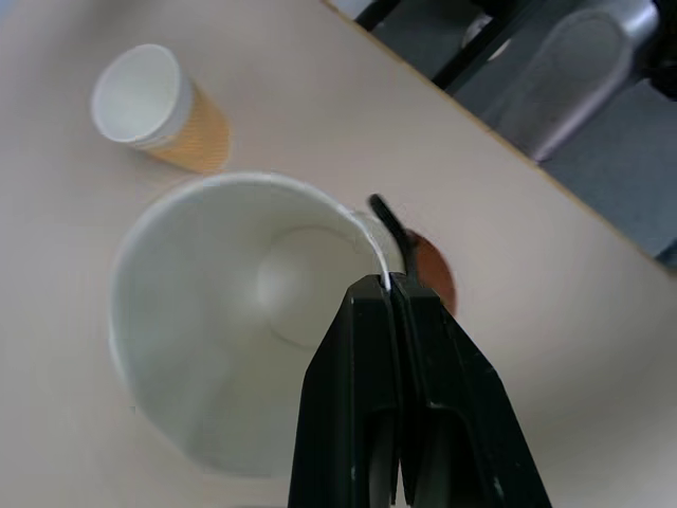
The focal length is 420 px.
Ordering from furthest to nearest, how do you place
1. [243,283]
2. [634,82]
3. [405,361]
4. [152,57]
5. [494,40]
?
[494,40]
[634,82]
[152,57]
[243,283]
[405,361]

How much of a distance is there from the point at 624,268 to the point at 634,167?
0.795 metres

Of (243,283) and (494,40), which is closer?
(243,283)

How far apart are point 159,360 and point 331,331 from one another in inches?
2.14

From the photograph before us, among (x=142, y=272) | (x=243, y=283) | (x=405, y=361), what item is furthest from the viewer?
(x=243, y=283)

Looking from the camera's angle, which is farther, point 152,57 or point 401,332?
point 152,57

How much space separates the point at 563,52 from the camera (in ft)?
1.465

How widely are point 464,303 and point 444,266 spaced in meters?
0.028

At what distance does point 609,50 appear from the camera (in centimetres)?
41.9

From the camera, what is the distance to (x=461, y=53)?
81.6 centimetres

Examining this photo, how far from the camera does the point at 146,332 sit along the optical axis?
10.3 cm

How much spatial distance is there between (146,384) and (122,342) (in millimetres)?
12

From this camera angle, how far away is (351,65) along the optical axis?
1.063ft

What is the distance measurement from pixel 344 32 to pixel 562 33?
0.879 feet

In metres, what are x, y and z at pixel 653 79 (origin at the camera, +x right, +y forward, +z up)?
(0.325, 0.426, 0.182)

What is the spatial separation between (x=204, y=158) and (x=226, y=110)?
54 millimetres

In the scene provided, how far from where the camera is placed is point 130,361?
98 mm

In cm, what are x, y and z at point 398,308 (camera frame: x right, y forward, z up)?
(1.1, 7.6, -1.0)

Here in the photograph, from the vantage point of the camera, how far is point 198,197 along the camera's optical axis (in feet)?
0.337

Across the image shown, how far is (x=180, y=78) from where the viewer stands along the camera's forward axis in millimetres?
267

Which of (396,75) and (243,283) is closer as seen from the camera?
(243,283)

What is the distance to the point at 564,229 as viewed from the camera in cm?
26.8

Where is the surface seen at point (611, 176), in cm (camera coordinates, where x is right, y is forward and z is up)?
(59.0, 89.1, 17.1)
